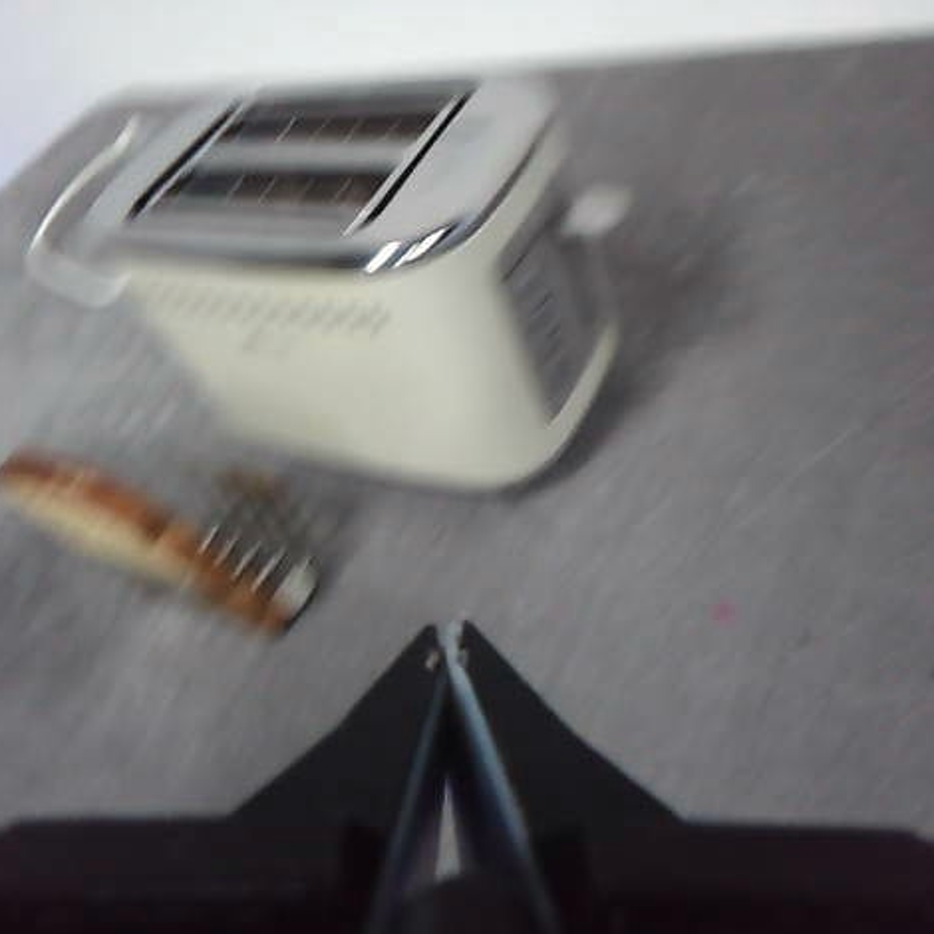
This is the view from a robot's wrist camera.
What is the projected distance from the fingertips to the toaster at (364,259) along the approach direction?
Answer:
28.1 cm
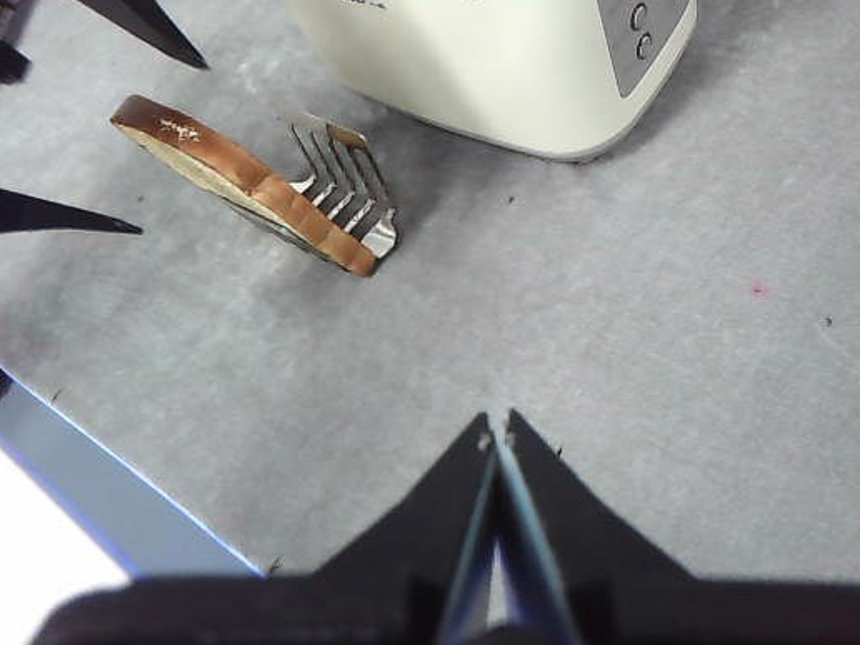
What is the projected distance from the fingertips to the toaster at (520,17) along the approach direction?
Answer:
27.2 cm
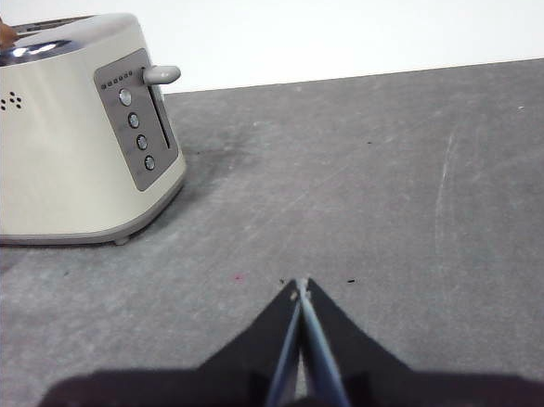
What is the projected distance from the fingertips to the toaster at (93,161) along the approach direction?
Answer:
22.7 cm
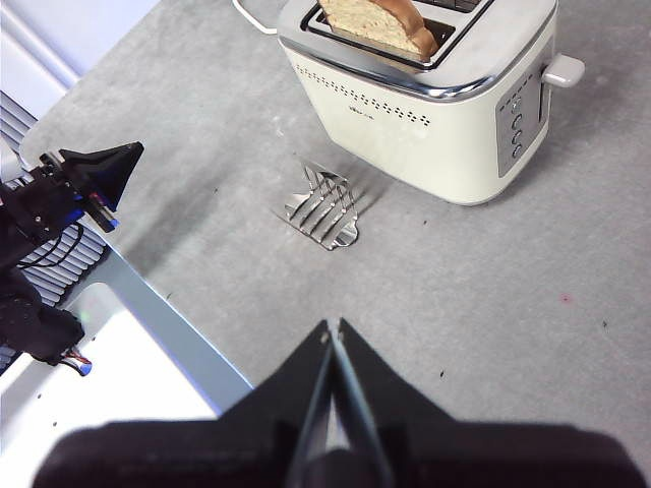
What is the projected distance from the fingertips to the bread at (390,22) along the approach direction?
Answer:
29.0 cm
